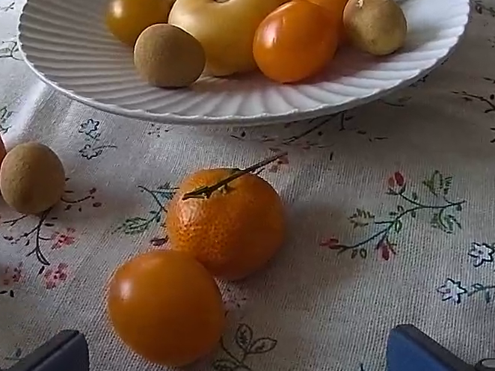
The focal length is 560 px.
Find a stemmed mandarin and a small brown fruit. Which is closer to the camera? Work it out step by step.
Stemmed mandarin: at (226, 222), depth ~ 16.4 cm
Small brown fruit: at (31, 177), depth ~ 19.3 cm
Compare the depths: 16.4 < 19.3
Closer: stemmed mandarin
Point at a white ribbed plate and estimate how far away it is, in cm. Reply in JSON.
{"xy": [61, 59], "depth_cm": 21.9}
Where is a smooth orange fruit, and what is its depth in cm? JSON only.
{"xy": [166, 306], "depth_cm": 14.8}
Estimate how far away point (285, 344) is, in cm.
15.9
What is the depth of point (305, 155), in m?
0.205
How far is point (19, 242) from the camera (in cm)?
19.5
